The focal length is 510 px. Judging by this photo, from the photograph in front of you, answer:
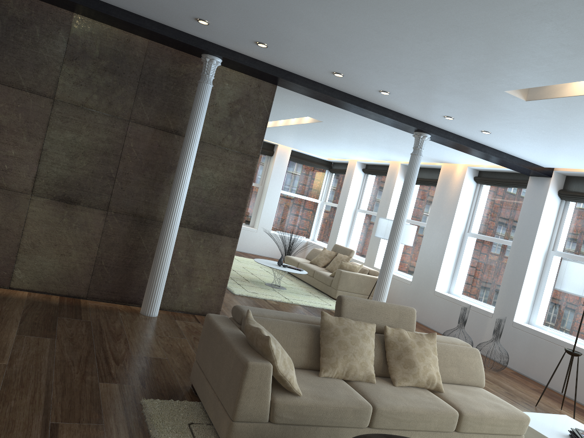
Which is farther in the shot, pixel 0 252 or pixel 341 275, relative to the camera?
pixel 341 275

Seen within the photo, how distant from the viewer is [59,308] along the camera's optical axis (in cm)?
501

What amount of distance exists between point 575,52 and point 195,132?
11.8 ft

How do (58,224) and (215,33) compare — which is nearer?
(215,33)

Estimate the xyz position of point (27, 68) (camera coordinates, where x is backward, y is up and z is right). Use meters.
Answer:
(-5.02, 1.49, -2.62)

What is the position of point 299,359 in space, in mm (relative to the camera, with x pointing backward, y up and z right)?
(-3756, -1040, 53)

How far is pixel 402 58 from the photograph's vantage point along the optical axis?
4.30 meters

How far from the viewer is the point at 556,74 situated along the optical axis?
3.81 metres

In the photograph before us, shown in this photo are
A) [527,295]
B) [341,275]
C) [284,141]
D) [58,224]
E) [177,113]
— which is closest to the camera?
[58,224]

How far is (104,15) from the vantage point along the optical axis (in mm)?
4924

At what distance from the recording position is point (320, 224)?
1437 cm

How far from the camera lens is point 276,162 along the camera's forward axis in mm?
13465

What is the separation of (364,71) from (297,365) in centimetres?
288

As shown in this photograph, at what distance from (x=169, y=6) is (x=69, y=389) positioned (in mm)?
3245

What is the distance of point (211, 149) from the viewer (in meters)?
5.86

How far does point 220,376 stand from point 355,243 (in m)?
9.45

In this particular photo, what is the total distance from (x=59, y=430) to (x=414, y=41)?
11.6 ft

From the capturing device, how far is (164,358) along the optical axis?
4377 millimetres

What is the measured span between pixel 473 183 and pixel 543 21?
6.50m

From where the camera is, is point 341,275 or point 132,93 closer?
point 132,93

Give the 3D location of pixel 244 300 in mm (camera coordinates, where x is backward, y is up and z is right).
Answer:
(-7511, -1215, -699)

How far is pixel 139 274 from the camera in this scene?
18.8ft

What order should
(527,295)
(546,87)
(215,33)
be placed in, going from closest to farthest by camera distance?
(546,87) → (215,33) → (527,295)
